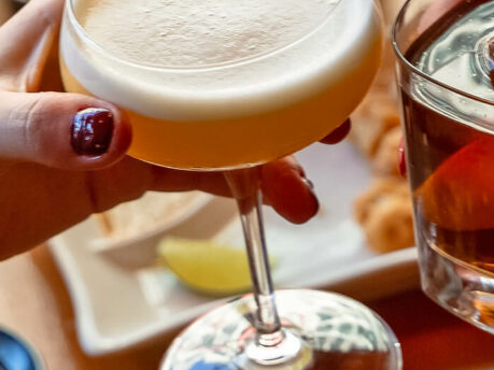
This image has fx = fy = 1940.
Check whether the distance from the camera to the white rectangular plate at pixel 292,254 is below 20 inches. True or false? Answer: false
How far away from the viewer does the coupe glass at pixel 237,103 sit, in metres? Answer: 0.584 metres
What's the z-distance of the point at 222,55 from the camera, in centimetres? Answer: 59.0 centimetres
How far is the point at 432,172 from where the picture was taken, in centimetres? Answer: 59.7 centimetres
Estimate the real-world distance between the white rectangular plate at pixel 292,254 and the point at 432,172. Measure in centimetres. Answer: 20.0 centimetres
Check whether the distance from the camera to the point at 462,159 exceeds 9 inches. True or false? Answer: true
